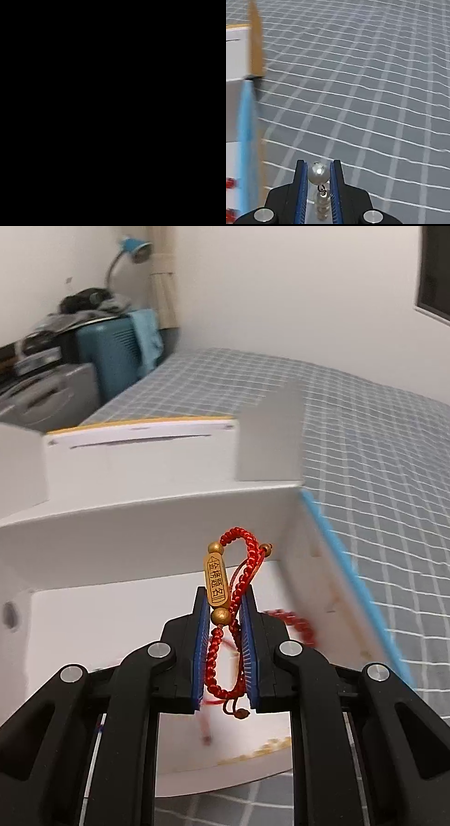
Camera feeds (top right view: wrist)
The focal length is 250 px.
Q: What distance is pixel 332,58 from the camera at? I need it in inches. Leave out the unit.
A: 22
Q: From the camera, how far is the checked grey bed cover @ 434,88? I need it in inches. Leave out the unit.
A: 19
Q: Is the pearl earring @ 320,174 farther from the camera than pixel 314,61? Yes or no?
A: No.
